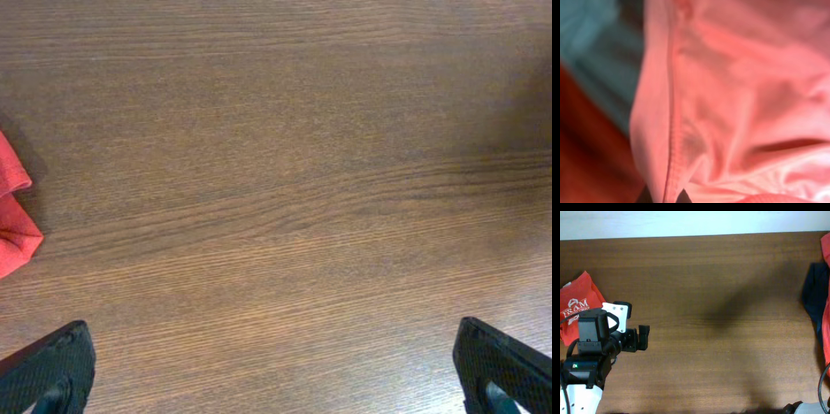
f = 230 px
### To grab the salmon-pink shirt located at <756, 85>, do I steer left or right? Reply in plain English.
From what I can see, right.

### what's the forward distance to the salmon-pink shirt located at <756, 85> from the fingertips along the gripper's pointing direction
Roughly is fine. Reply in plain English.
Looks like 4 inches.

